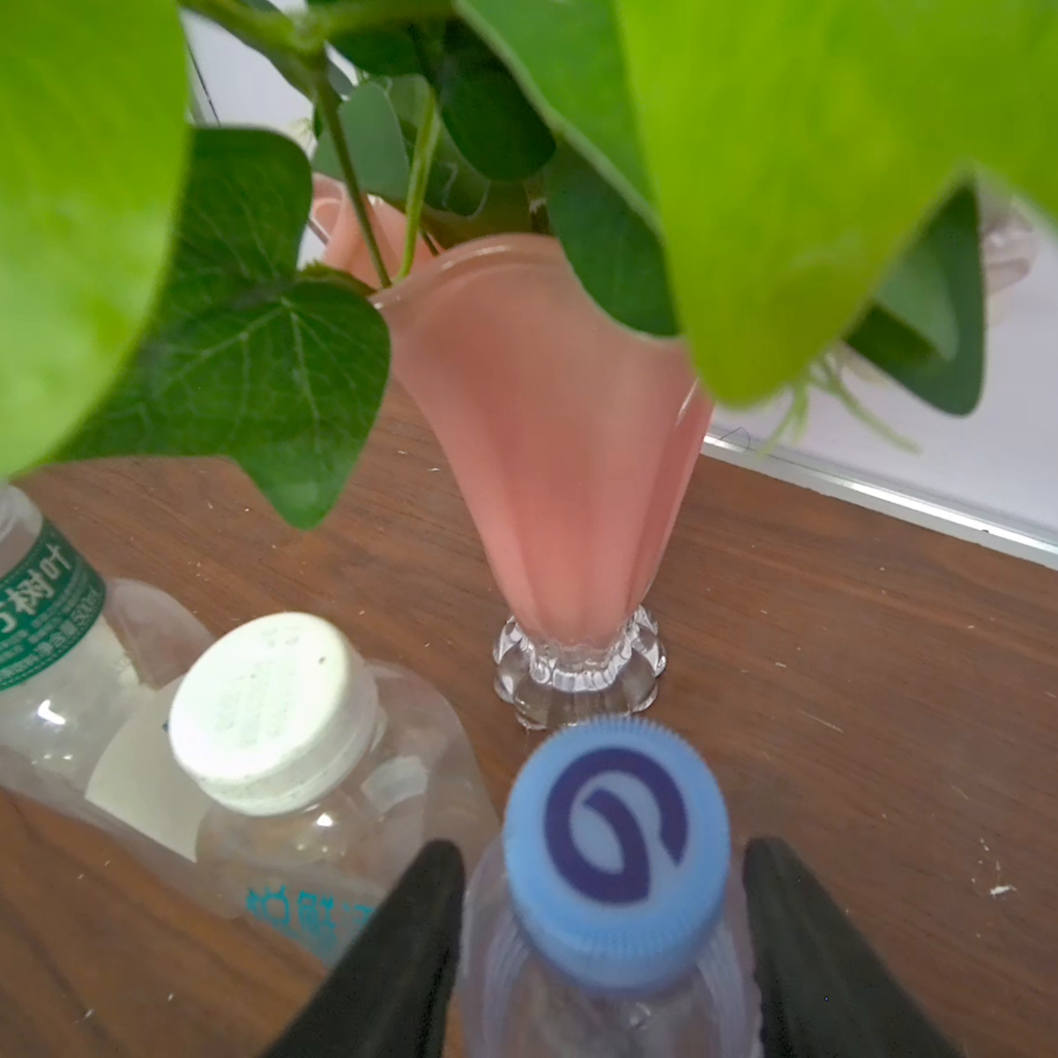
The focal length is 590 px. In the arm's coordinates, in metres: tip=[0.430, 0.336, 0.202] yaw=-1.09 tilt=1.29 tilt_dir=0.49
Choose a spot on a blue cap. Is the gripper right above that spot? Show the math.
Blue cap: pixel (614, 823)
Where the gripper would land: (582, 871)
Offset right in the picture ≈ 0.005 m
Offset up in the picture ≈ 0.002 m
Picture right, in the arm's axes = (cos(yaw), sin(yaw)) = (cos(-1.09), sin(-1.09)) = (0.462, -0.887)
Picture up, in the arm's axes = (-sin(yaw), cos(yaw)) = (0.887, 0.462)
Move = offset right × picture right + offset up × picture up = 0.005 × (0.462, -0.887) + 0.002 × (0.887, 0.462) = (0.004, -0.004) m
Target = tip + move = (0.430, 0.336) + (0.004, -0.004) = (0.434, 0.332) m
Length of the move = √(0.004² + (-0.004)²) = 0.006 m
Lined up (within 0.02 m)? 0.006 < 0.02, so yes
